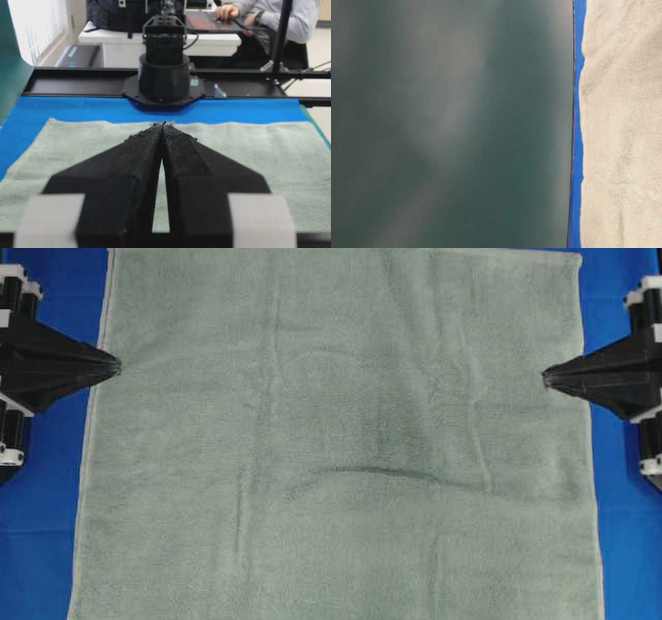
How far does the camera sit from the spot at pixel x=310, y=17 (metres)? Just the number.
1.41
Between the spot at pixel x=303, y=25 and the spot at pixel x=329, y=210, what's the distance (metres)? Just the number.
1.50
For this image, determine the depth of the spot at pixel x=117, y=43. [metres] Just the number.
1.39
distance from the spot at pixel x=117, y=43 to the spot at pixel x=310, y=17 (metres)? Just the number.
0.83
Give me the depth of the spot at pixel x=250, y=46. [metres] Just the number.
1.53
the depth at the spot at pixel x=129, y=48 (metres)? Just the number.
1.41
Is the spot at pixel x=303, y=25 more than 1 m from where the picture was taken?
yes
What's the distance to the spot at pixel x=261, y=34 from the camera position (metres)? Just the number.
1.50
